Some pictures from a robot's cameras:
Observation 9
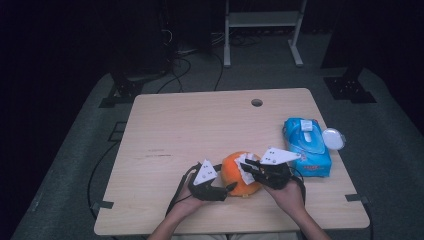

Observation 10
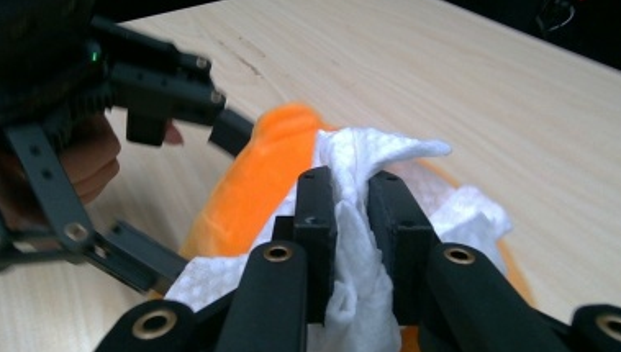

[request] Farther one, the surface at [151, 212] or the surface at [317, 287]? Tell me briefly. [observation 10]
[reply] The surface at [151, 212] is the more distant one.
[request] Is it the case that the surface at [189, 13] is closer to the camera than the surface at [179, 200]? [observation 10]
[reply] no
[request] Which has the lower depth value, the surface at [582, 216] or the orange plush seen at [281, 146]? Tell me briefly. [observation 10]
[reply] Going with the orange plush seen at [281, 146].
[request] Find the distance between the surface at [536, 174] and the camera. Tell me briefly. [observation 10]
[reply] That's 27.4 centimeters.
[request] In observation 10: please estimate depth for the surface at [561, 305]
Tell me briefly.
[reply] Depth: 20.1 centimeters.
